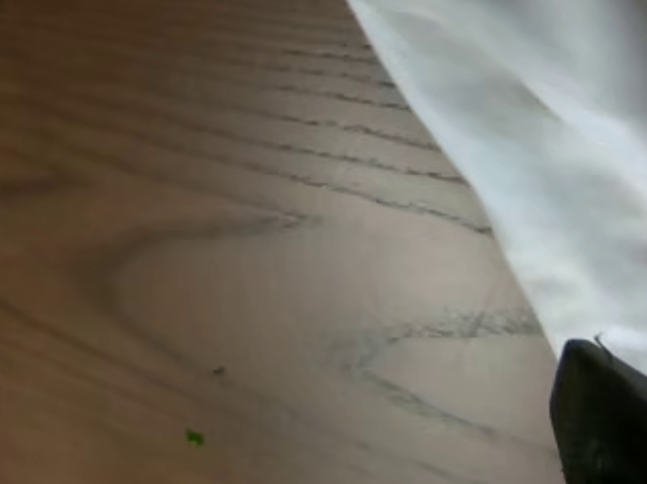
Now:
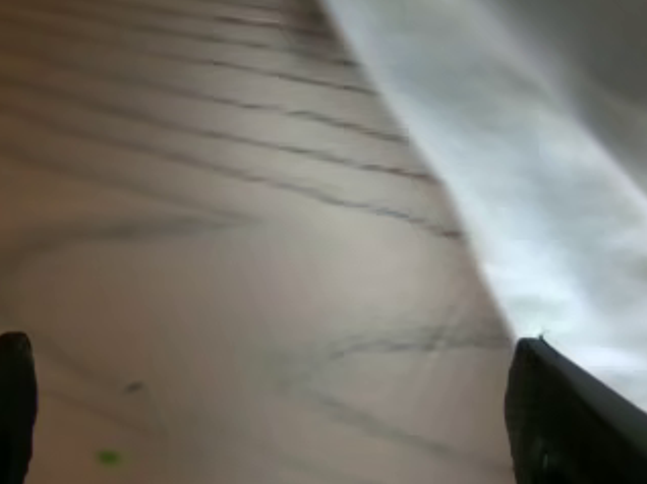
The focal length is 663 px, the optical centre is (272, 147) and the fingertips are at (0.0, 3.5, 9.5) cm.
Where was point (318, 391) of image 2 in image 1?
[376, 375]
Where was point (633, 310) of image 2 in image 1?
[640, 291]
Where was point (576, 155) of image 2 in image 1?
[580, 156]
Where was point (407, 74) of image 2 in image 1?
[433, 92]
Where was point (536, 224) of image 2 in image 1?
[548, 216]
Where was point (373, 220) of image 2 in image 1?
[416, 218]
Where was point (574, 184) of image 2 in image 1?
[579, 180]
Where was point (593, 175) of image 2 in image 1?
[595, 173]
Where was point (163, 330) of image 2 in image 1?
[243, 319]
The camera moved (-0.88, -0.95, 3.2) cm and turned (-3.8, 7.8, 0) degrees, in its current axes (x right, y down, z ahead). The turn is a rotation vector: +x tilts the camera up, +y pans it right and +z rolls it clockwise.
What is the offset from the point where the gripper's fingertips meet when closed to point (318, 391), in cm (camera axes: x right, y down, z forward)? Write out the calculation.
In image 1: (376, 375)
Lens distortion: small
With the camera's turn undone = (376, 375) rotated by (3.8, -7.8, 0) degrees = (284, 324)
Disparity in y = 324 - 391 = -67 px
Pixels from centre = 324 - 147 = 177 px
Depth = (focal length * move down - pixels from centre * move ahead) / disparity = (663 * (-0.95) - 177 * 3.2) / (-67) = (-629.85 - 566.4) / (-67) = -1196.25 / (-67) = 17.9 cm
Right of the camera = (x - centre x) * depth / focal length = (318 - 272) * 17.9 / 663 = 1.2 cm
Down from the camera = (y - centre y) * depth / focal length = (391 - 147) * 17.9 / 663 = 6.6 cm
From the fingertips = (right, down, depth) - fingertips = (1.2, 6.6, 17.9) - (0.0, 3.5, 9.5) = (1.2, 3.1, 8.4) cm
Between the fingers? no
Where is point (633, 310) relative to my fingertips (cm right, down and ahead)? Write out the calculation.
In image 1: (640, 291)
Lens distortion: small
With the camera's turn undone = (640, 291) rotated by (3.8, -7.8, 0) degrees = (526, 238)
Disparity in x = 526 - 633 = -107 px
Pixels from centre = 526 - 272 = 254 px
Depth = (focal length * move right - pixels from centre * move ahead) / disparity = (663 * (-0.88) - 254 * 3.2) / (-107) = (-583.44 - 812.8) / (-107) = -1396.24 / (-107) = 13.0 cm
Right of the camera = (x - centre x) * depth / focal length = (633 - 272) * 13.0 / 663 = 7.1 cm
Down from the camera = (y - centre y) * depth / focal length = (310 - 147) * 13.0 / 663 = 3.2 cm
From the fingertips = (right, down, depth) - fingertips = (7.1, 3.2, 13.0) - (0.0, 3.5, 9.5) = (7.1, -0.3, 3.5) cm
Between the fingers? no
